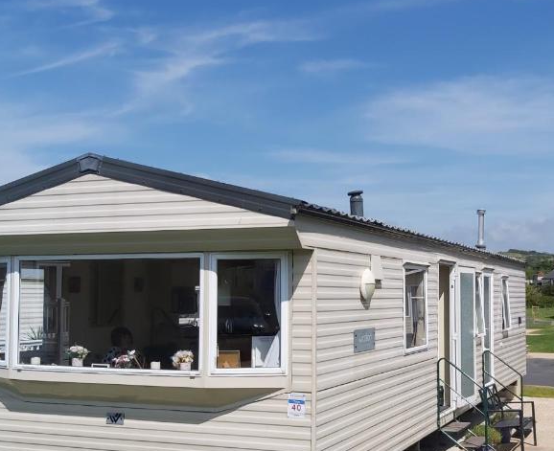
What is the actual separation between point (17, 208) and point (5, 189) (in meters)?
0.23

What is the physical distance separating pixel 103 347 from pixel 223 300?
65.3 inches

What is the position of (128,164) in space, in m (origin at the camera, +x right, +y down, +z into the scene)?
(-1.24, -0.51, 6.56)

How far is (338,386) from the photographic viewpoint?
638 cm

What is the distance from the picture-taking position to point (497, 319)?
12040 mm

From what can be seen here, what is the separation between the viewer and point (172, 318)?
274 inches

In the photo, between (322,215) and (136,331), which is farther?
(136,331)

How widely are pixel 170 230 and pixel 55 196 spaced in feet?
4.38

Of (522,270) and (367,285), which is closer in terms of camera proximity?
(367,285)

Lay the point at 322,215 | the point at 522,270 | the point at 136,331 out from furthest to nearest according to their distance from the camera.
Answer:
the point at 522,270 → the point at 136,331 → the point at 322,215

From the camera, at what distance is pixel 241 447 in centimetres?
614

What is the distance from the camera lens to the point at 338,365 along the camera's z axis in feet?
21.0

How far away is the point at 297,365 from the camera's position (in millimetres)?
6045

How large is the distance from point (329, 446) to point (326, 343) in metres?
0.85

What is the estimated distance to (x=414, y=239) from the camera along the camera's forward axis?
27.9 ft

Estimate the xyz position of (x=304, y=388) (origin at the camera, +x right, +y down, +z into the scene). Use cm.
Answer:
(22, 130, 599)

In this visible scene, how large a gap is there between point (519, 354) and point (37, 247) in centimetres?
968

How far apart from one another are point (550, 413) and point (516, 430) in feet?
9.10

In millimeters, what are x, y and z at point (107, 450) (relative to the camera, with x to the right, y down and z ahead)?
(-1484, 1984, 6729)

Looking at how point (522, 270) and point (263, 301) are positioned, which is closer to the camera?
point (263, 301)

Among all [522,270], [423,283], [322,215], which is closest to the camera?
[322,215]

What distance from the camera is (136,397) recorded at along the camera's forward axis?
21.4 ft

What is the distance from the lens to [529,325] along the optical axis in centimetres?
4506
